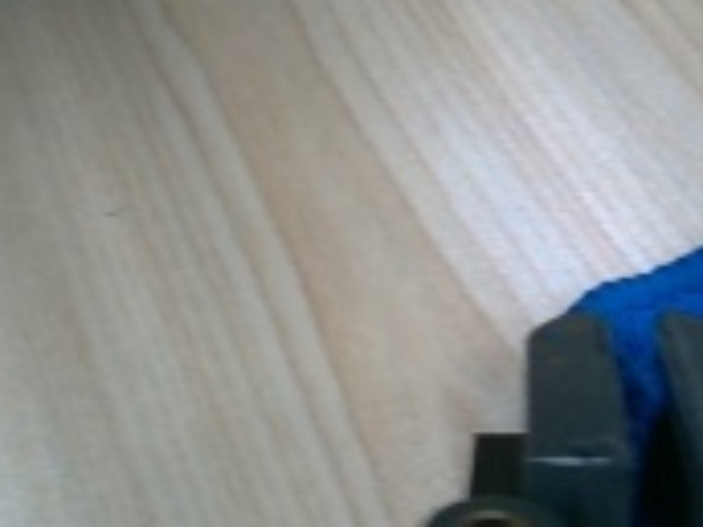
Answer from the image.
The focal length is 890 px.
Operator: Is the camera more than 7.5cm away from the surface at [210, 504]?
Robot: yes
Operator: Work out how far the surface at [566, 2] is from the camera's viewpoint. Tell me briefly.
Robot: Close to 14.9cm.
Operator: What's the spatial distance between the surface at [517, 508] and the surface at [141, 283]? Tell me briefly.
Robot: About 8.0cm.
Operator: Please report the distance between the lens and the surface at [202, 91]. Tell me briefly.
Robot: That's 15.1cm.
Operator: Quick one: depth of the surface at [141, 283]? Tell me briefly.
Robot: 13.5cm from the camera.
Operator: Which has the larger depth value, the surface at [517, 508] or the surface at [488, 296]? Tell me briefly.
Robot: That's the surface at [488, 296].
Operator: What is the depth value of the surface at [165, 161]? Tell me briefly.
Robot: The surface at [165, 161] sits about 14.6cm away.
